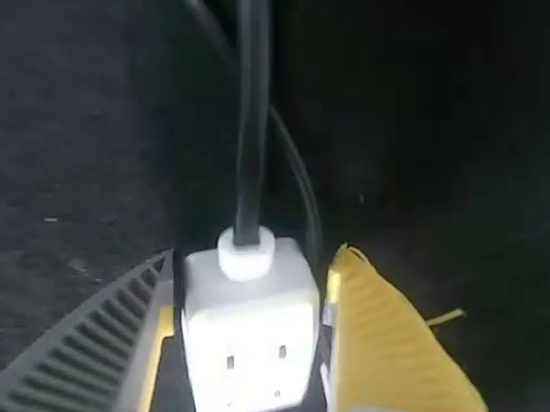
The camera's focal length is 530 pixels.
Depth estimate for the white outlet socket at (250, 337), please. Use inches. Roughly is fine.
Somewhere near 4 inches.

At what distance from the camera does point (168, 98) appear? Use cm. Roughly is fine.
The depth is 9 centimetres.

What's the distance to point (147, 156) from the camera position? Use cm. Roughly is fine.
The depth is 10 centimetres.

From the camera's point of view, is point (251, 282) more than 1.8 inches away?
Yep.

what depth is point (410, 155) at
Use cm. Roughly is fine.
About 11 centimetres.

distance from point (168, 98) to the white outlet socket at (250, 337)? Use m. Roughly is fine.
Around 0.05 metres, point to point.

